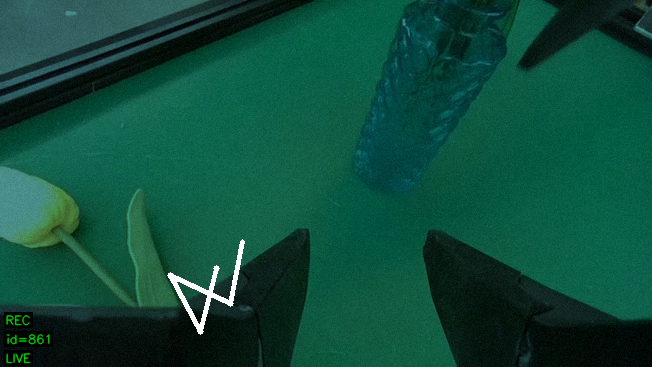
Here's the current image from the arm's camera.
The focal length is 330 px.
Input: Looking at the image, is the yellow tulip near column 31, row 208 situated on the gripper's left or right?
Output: left
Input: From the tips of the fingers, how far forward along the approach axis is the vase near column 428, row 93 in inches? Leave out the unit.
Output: 2.8
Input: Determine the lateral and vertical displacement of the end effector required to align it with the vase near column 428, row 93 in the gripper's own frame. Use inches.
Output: right: 1.5 and up: 1.7
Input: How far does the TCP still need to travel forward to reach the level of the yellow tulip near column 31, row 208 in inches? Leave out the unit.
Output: 1.9
